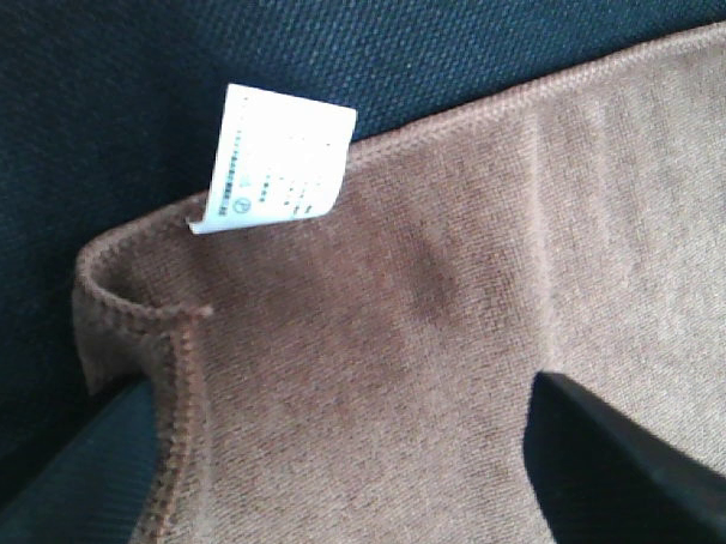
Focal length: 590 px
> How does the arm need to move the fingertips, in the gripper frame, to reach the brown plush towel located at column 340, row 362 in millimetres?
0 mm to the right, 0 mm up, 21 mm forward
